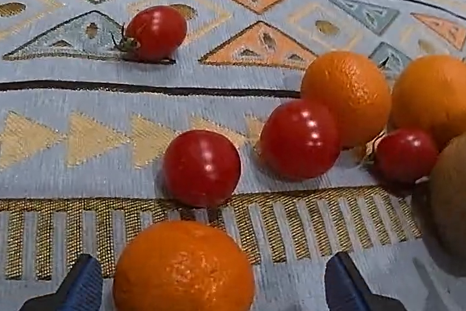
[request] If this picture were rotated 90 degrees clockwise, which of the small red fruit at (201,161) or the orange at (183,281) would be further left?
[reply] the orange
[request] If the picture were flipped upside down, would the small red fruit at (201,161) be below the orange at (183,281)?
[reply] yes
